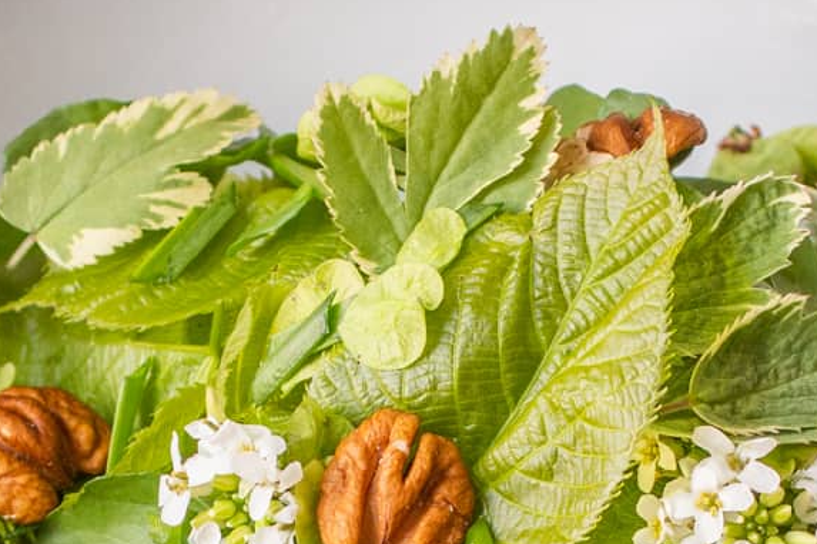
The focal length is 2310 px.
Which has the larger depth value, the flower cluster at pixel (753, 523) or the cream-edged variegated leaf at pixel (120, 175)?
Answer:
The cream-edged variegated leaf
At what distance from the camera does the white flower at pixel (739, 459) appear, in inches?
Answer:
~13.8 in
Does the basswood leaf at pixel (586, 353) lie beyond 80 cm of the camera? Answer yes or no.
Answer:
No
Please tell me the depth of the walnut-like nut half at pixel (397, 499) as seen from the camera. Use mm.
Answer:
~349 mm
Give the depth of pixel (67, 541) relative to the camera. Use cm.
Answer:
~39.3 cm
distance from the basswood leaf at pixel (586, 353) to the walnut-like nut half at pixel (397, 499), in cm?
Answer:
~3.7 cm
